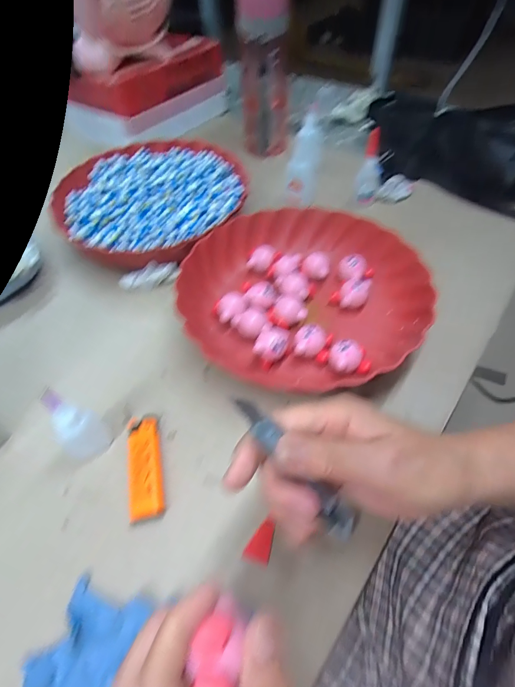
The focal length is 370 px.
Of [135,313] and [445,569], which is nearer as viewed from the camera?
[445,569]

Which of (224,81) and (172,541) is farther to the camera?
(224,81)

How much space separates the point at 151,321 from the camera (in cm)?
42.0

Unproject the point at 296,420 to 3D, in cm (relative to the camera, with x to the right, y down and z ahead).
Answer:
(2.1, 4.2, 19.9)

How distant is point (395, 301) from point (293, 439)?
9.88 inches

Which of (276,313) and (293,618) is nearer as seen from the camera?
(293,618)

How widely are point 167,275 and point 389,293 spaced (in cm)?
25.2

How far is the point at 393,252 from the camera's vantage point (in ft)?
1.30

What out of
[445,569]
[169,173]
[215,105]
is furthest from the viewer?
[215,105]

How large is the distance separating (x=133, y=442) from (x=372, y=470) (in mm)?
201

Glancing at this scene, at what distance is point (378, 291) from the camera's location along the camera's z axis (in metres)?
0.41

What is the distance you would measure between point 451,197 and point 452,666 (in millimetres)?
537

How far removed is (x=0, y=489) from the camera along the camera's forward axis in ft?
0.95

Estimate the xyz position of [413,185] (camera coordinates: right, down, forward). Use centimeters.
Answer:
(22.8, -23.0, 53.3)

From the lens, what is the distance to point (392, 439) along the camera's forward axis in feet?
0.63

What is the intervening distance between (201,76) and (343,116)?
282 mm

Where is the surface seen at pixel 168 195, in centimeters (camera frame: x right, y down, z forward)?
(-10.9, -18.2, 45.1)

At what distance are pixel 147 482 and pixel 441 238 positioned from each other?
518 millimetres

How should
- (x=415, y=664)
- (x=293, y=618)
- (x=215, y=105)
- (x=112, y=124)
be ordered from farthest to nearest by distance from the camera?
1. (x=215, y=105)
2. (x=112, y=124)
3. (x=415, y=664)
4. (x=293, y=618)

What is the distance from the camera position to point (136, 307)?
420mm

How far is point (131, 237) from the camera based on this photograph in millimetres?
424

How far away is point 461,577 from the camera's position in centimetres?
28.1

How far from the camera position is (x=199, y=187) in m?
0.47
